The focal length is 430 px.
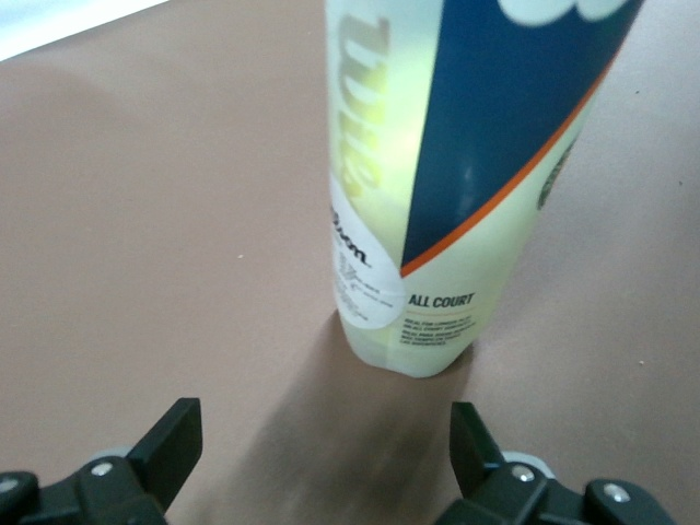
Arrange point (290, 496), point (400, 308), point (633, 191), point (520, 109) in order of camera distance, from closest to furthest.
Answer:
1. point (520, 109)
2. point (400, 308)
3. point (290, 496)
4. point (633, 191)

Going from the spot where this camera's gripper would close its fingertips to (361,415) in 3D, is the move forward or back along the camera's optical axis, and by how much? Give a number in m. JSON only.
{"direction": "forward", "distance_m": 0.028}

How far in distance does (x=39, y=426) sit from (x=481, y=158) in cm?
21.5

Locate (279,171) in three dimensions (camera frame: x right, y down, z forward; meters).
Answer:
(-0.052, -0.068, 0.301)

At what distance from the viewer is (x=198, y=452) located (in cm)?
14.9

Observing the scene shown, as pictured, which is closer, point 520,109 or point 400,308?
point 520,109

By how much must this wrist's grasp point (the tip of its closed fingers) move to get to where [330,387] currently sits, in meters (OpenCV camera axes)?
(0.000, -0.005, 0.037)

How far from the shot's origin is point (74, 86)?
369 millimetres

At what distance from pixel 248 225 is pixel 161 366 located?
100mm

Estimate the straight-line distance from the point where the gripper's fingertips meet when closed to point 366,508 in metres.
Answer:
0.038

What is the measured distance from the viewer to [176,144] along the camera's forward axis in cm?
31.8

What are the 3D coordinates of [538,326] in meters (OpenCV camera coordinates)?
(0.098, 0.031, 0.223)

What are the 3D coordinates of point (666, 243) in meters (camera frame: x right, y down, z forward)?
(0.195, -0.015, 0.261)

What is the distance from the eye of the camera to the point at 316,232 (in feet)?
0.867

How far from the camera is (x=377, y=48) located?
0.087 metres

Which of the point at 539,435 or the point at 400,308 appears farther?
the point at 539,435

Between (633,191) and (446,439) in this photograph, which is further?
(633,191)

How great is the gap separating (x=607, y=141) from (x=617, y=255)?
12.3 cm

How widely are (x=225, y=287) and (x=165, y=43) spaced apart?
323mm

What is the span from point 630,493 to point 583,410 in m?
0.111

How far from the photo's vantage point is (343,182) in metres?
0.127

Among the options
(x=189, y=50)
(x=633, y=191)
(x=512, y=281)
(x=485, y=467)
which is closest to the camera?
(x=485, y=467)

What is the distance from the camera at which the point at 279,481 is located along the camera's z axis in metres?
0.175

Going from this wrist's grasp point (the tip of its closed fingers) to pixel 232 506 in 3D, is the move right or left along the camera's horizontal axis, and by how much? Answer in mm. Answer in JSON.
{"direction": "left", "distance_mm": 38}

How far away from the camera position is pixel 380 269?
0.459 feet

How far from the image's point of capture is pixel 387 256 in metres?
0.133

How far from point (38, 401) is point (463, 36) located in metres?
0.229
